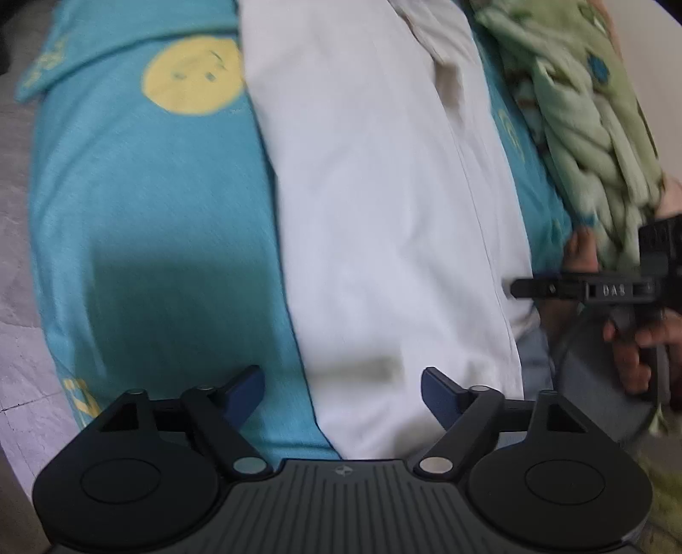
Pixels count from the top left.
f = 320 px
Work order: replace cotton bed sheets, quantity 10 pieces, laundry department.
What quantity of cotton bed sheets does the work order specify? 10 pieces
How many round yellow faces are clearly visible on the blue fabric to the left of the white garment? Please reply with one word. One
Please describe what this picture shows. A black gripper is positioned over a white garment lying on a blue cloth with yellow designs, while a green patterned fabric and a person's hand near another black device appear at the right.
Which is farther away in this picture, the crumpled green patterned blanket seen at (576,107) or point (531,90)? point (531,90)
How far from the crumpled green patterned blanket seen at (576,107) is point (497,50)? 20.2 centimetres
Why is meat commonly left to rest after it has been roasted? Resting allows the meat to retain more of its juices when it is carved.
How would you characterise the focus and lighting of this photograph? The image is somewhat soft, with dim and uneven lighting.
